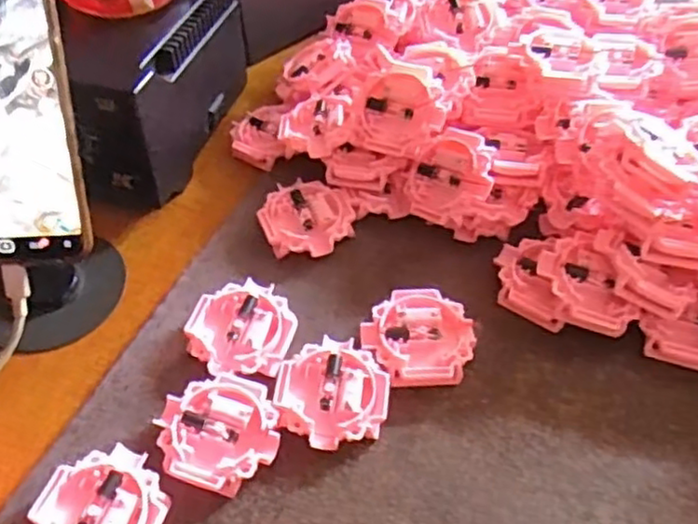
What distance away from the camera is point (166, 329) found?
356 mm

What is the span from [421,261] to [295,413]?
121 mm

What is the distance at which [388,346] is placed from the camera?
13.21 inches

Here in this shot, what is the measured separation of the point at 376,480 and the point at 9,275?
0.644 feet

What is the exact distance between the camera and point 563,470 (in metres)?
0.309

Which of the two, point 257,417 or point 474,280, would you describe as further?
point 474,280

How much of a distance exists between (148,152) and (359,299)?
0.462ft

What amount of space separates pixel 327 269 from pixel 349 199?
47 mm

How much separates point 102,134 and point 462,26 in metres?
0.239

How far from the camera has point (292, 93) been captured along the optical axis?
44.8 centimetres

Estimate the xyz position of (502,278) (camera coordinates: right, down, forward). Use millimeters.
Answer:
(81, 9, 364)

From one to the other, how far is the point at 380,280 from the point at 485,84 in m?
0.134

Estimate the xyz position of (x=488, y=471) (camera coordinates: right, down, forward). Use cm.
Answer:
(6.3, 9.4, 30.9)

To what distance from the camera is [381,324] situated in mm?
343

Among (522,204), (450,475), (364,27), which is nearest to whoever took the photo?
(450,475)

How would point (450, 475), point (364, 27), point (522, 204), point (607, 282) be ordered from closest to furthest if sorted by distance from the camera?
point (450, 475) → point (607, 282) → point (522, 204) → point (364, 27)

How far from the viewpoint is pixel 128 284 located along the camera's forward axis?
379mm

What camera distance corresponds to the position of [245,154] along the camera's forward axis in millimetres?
431

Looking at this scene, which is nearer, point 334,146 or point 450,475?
point 450,475

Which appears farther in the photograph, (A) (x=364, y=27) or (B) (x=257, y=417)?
(A) (x=364, y=27)

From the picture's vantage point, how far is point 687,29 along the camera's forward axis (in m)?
0.434

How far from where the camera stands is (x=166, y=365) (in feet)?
1.125

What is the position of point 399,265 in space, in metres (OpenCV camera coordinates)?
(0.028, 0.002, 0.387)
